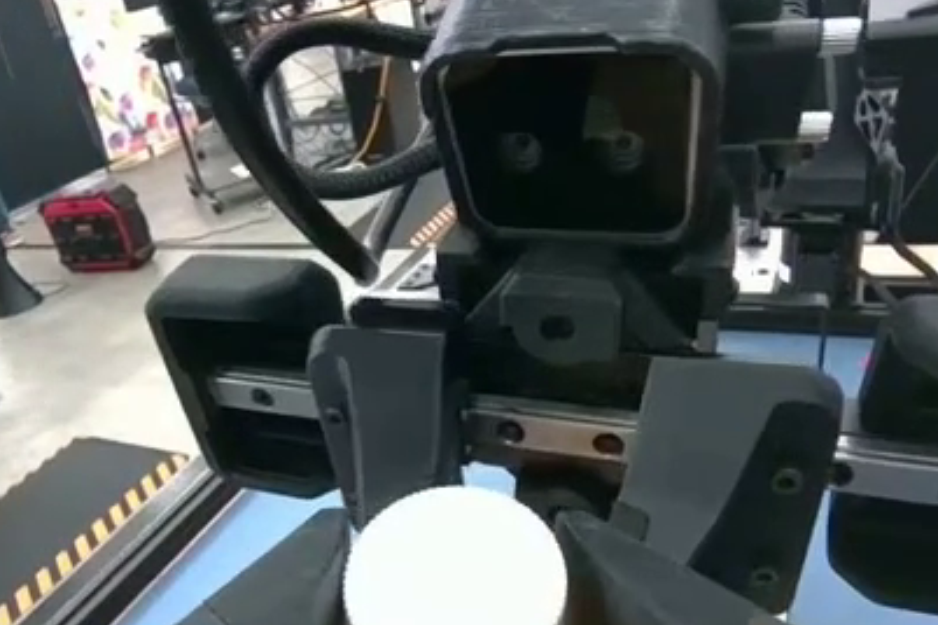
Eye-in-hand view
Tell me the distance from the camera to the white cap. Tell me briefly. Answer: The scene depth at the white cap is 8.5cm.
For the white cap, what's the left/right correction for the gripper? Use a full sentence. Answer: The sideways correction needed to align the end effector with the white cap is 0.3cm left.
